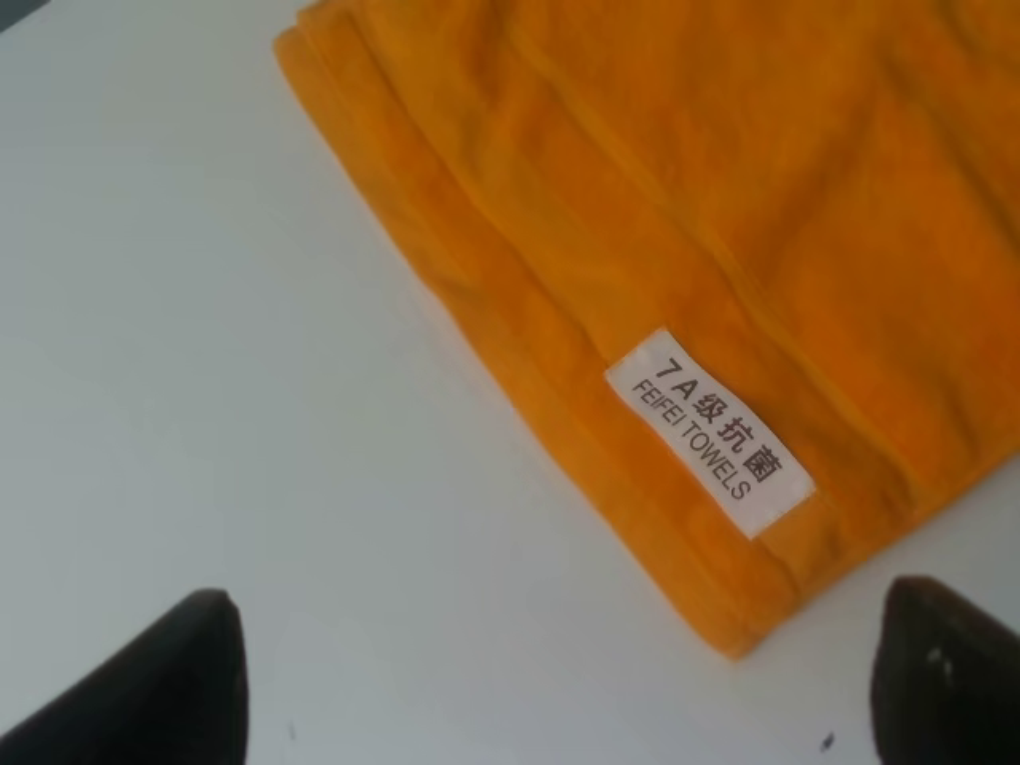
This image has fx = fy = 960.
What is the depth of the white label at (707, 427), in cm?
34.3
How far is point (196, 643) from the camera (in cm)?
10.6
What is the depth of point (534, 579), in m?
0.345
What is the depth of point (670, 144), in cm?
39.2
